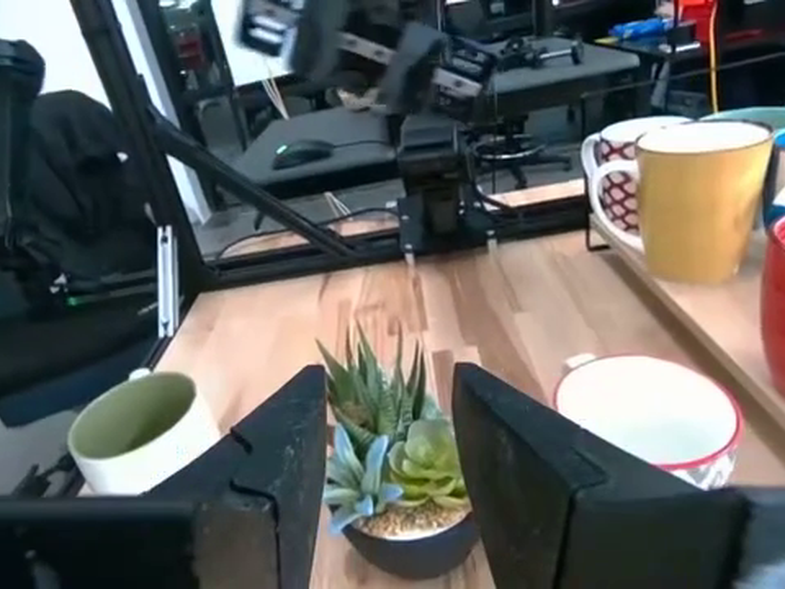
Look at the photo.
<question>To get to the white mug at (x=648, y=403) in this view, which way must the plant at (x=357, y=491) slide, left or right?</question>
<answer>right</answer>
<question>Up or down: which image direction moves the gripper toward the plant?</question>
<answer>down</answer>
